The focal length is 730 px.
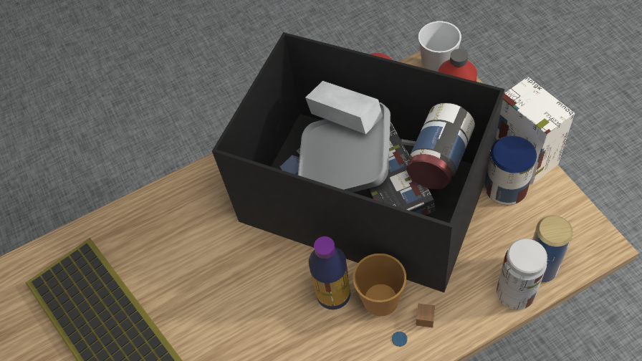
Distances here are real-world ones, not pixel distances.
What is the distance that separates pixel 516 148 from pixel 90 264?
0.75 m

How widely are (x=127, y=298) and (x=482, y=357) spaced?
1162 mm

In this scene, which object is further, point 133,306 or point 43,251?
point 43,251

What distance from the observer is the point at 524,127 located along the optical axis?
3.959 feet

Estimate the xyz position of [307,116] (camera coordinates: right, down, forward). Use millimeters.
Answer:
(-27, -124, 1414)

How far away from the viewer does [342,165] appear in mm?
1205

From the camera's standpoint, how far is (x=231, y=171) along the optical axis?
3.775ft

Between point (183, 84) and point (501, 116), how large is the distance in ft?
5.49

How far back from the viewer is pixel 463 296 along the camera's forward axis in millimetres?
1188

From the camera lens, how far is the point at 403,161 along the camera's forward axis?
46.73 inches

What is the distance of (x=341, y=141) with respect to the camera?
4.030 ft

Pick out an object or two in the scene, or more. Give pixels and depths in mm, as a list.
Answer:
- cup [438,41]: 1415 mm
- tray [346,154]: 1209 mm
- cube [425,315]: 1149 mm
- box [536,123]: 1175 mm

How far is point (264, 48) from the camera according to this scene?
2.75 metres

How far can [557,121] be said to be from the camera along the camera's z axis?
3.851 ft

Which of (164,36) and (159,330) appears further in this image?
(164,36)

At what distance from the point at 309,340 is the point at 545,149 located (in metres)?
0.50

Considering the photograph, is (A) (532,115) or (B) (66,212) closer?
(A) (532,115)

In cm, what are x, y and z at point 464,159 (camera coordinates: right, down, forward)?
(25.8, -3.8, 131.8)
